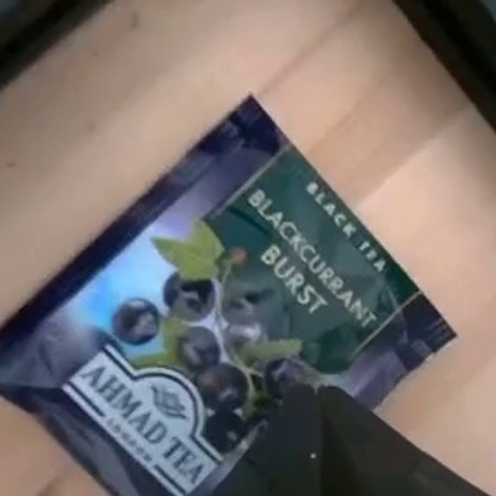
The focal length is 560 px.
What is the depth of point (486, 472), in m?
0.127
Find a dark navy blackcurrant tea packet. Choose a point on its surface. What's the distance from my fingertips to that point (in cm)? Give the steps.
Where the fingertips would meet: pixel (318, 411), depth ≈ 10.9 cm
Dark navy blackcurrant tea packet: pixel (236, 297), depth ≈ 11.2 cm
Forward = object depth − fingertip depth = 11.2 − 10.9 = 0.3 cm
Right of the fingertips ≈ -1.6 cm
Down from the fingertips ≈ -2.2 cm
Total distance = √(forward² + right² + down²) = √(0.3² + (-1.6)² + (-2.2)²) = 2.7 cm
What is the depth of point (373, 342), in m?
0.119
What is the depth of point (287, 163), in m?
0.114
